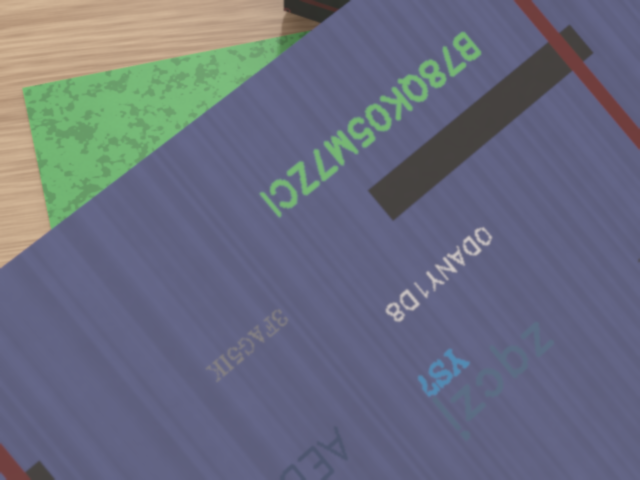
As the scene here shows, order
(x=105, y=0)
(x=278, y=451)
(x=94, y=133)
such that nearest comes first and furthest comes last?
(x=278, y=451), (x=94, y=133), (x=105, y=0)

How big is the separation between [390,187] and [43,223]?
218 millimetres

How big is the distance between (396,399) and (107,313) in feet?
0.125

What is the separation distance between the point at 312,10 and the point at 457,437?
0.260m

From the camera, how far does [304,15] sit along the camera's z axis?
419mm

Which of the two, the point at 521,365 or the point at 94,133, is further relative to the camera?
the point at 94,133

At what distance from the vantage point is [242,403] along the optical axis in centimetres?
16.9

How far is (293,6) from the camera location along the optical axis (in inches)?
16.45

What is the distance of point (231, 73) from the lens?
40.9cm

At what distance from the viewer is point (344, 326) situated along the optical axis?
174 mm

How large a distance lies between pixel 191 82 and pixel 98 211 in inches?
9.46

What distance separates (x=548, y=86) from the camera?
7.37 inches

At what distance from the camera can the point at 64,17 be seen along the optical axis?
0.420 m

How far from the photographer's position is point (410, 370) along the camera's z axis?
175mm

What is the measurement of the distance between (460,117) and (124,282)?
50 millimetres

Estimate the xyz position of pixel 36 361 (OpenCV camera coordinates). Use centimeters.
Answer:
(-3.4, 1.5, 16.5)

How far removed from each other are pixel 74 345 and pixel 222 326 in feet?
0.060

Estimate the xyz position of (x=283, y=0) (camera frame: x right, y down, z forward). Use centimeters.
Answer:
(-1.1, -7.5, 42.5)

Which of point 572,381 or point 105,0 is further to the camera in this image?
point 105,0

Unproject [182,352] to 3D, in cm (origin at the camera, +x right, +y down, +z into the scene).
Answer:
(-1.7, 1.4, 16.9)

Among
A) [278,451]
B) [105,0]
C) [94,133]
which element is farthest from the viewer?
[105,0]

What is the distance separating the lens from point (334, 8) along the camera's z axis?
411 millimetres
